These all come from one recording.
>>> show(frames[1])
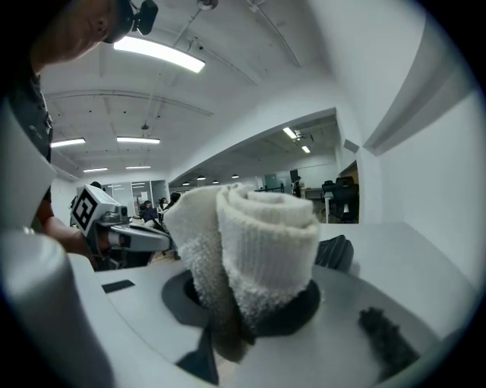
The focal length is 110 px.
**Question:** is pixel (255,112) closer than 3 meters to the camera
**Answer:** Yes

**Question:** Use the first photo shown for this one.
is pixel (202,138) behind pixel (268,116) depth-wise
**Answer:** Yes

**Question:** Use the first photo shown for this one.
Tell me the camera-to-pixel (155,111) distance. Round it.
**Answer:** Looking through the camera, pixel (155,111) is about 2.3 meters away.

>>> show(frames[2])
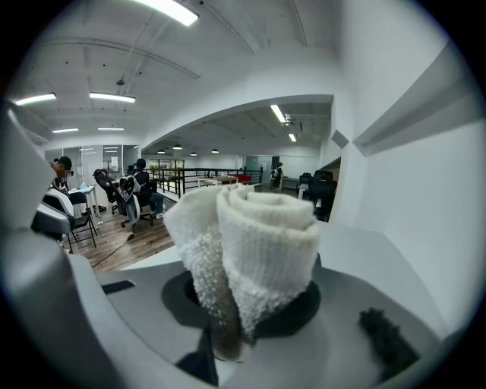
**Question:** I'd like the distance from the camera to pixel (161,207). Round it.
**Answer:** The camera sees pixel (161,207) at a depth of 2.3 meters.

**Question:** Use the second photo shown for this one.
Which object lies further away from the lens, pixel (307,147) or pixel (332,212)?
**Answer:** As for pixel (307,147) and pixel (332,212), the farther away is pixel (307,147).

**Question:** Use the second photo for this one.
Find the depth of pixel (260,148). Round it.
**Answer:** The estimated depth of pixel (260,148) from the camera is 5.8 meters.

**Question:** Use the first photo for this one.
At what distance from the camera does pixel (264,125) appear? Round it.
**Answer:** Pixel (264,125) is at a depth of 1.9 meters.

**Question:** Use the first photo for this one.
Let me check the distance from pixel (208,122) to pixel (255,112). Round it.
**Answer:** Pixel (208,122) and pixel (255,112) are 1.7 meters apart.

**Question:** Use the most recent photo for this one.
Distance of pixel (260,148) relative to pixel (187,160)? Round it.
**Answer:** The distance from pixel (187,160) to pixel (260,148) is 3.8 meters.

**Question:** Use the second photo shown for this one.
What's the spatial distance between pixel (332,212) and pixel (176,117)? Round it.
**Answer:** Pixel (332,212) and pixel (176,117) are 4.4 meters apart.

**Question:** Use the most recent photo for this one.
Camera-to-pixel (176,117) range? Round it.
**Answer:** Looking through the camera, pixel (176,117) is about 2.7 meters away.

